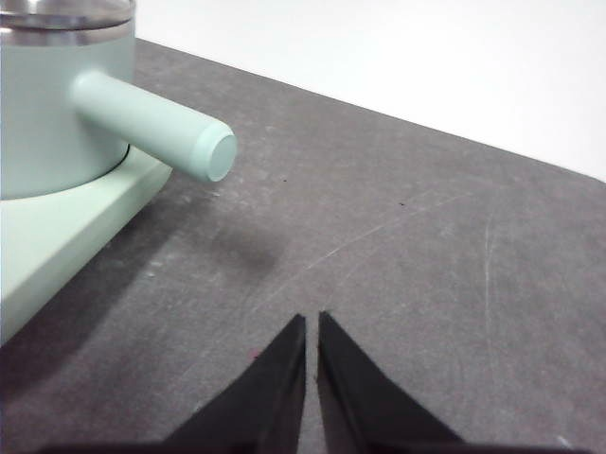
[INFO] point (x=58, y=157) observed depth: 228 mm
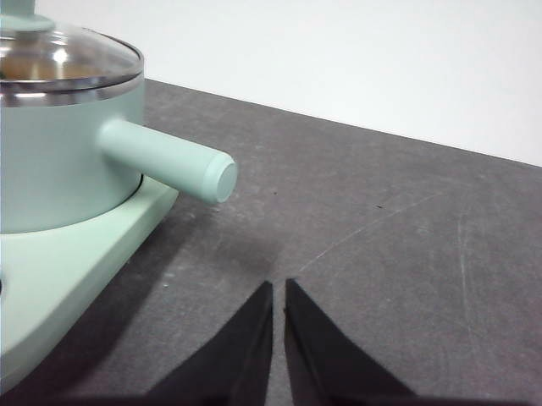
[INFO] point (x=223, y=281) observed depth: 308 mm
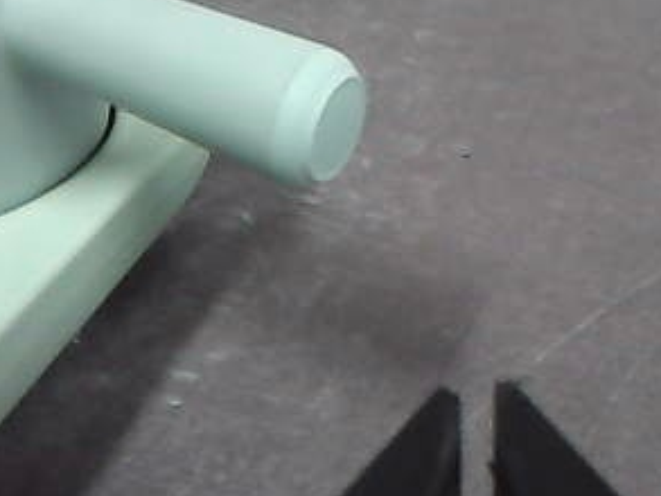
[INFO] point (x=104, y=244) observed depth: 282 mm
